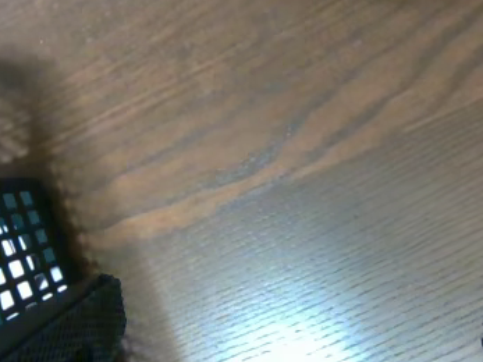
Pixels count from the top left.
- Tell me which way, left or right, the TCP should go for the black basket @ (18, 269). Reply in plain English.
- Left for the black basket.
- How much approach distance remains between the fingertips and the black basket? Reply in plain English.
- Around 11.9 centimetres forward.
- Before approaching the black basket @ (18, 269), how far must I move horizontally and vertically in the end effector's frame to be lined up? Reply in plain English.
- You'd move 15.2 centimetres left and 8.7 centimetres down.
